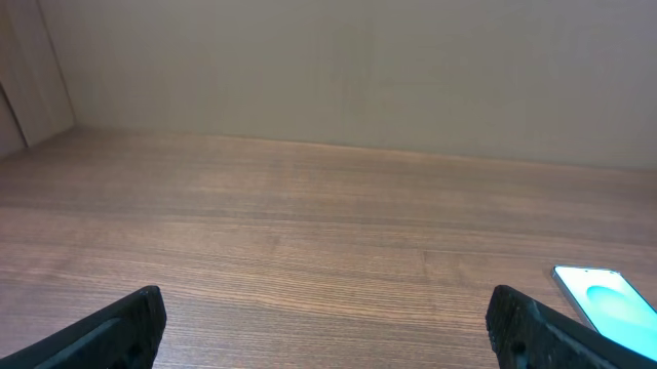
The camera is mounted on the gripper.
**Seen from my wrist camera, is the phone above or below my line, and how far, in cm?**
down 17.0 centimetres

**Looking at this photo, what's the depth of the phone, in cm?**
31.3 centimetres

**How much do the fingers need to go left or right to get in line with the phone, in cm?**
right 26.9 centimetres

